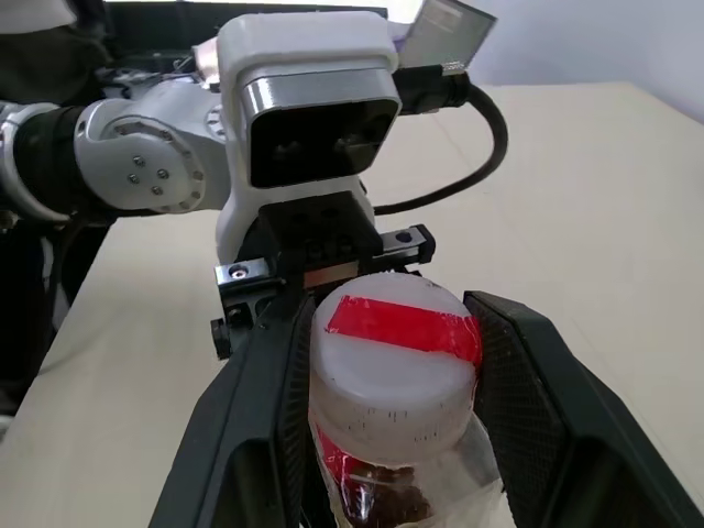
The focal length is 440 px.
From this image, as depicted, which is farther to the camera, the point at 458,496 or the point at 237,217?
the point at 237,217

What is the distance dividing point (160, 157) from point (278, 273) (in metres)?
0.113

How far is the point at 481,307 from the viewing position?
90mm

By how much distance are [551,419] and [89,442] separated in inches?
11.61

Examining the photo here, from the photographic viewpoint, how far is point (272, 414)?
0.202 feet

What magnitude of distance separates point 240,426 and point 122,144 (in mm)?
190

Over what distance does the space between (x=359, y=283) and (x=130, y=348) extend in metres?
0.287

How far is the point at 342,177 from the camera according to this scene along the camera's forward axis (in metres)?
0.156

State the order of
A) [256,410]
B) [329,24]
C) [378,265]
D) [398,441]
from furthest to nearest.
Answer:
[378,265], [329,24], [398,441], [256,410]

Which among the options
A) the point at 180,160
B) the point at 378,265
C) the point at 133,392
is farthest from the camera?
the point at 133,392

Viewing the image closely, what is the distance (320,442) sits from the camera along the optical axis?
98mm

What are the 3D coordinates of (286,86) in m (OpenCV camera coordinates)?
(-0.014, -0.042, 0.102)

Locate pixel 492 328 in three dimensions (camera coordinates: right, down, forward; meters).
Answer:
(0.028, 0.013, 0.084)

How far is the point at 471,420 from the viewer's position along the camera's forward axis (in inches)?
3.95

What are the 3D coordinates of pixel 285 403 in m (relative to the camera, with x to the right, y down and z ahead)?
(-0.009, 0.020, 0.064)

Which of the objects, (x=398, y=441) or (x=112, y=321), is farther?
(x=112, y=321)

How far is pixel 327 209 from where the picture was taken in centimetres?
15.4

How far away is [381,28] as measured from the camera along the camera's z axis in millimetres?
111

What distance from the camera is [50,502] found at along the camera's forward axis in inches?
9.61

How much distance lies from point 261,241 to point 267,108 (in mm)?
61

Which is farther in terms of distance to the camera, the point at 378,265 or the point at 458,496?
the point at 378,265

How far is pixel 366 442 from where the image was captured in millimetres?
84

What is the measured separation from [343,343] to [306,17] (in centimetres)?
8.1
